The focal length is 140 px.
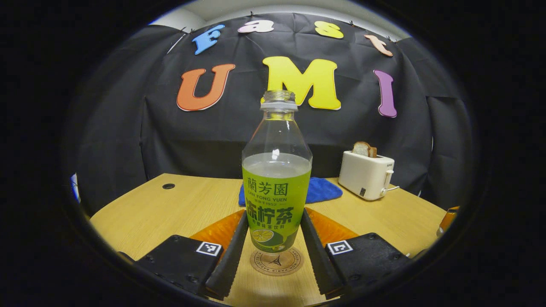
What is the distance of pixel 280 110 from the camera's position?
0.10 m

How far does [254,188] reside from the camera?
10.1cm

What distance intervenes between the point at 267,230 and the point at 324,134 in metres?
0.46

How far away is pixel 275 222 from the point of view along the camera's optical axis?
105mm

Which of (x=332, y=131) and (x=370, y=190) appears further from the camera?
(x=332, y=131)

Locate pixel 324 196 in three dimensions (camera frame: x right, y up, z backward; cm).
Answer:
(15.4, -13.3, -36.5)

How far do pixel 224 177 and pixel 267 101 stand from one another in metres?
0.48

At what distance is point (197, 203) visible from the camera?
30.8 centimetres

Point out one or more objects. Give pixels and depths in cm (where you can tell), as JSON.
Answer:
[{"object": "water bottle", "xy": [276, 187]}, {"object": "round coaster", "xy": [277, 262]}, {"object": "wooden table", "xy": [170, 209], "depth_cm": 25.1}]

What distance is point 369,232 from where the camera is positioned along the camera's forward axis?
7.65 inches

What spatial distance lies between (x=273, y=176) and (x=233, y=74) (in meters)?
0.57

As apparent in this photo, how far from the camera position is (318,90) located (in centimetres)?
45.5

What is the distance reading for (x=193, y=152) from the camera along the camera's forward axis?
49.3 cm

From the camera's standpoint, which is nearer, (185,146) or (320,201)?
(320,201)

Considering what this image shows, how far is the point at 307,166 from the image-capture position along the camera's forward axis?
10.5 cm

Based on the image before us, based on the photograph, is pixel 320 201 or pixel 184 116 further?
pixel 184 116

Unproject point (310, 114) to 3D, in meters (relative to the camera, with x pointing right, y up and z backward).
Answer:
(0.142, 0.178, -0.471)

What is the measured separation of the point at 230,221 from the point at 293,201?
68 millimetres
